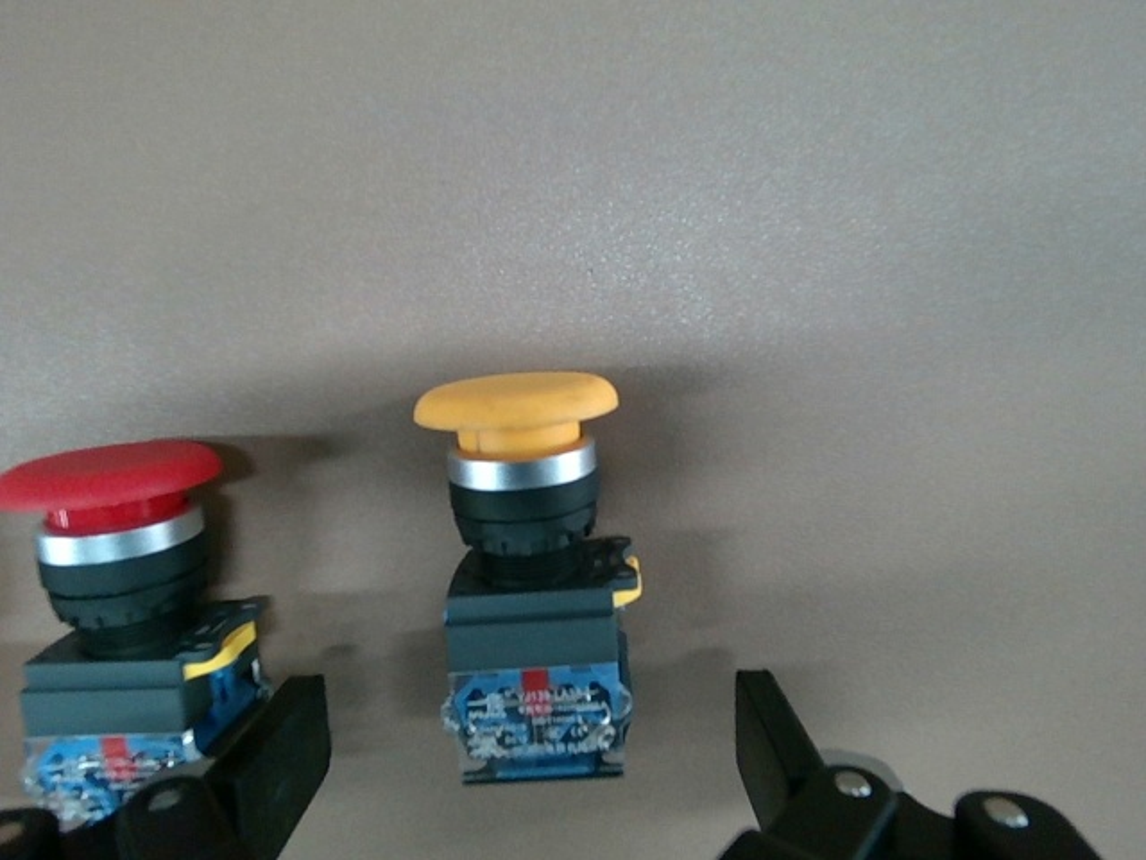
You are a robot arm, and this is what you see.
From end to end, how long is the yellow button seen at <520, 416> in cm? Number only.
4
